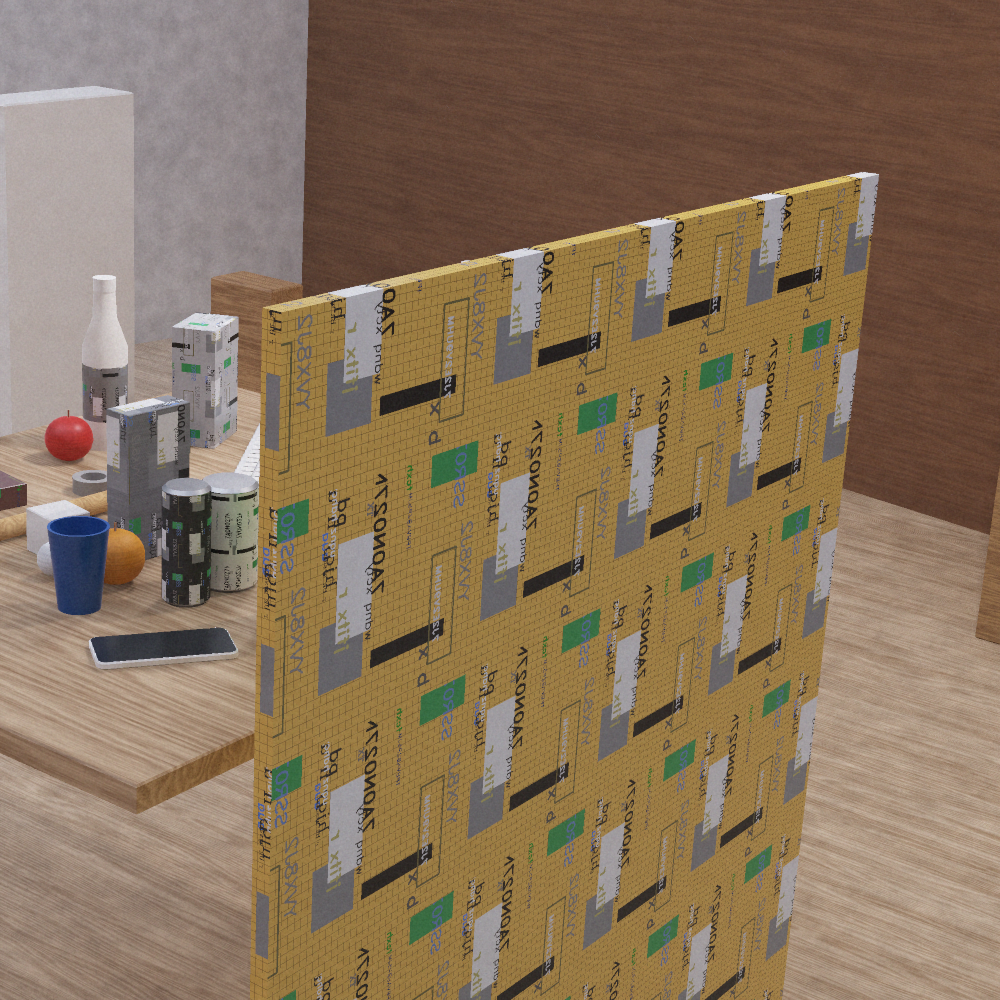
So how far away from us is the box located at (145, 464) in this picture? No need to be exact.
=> 7 feet
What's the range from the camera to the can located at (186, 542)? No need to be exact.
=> 7 feet
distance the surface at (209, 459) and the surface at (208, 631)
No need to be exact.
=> 2 feet
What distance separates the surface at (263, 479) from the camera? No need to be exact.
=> 5 feet
